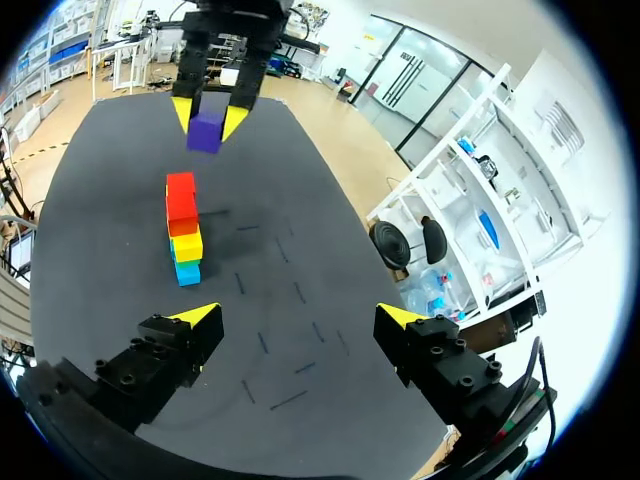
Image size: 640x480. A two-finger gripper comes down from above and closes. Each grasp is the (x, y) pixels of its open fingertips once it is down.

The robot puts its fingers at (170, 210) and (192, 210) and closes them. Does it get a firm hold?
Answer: No

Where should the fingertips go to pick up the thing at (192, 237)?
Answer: [[159, 224], [205, 219]]

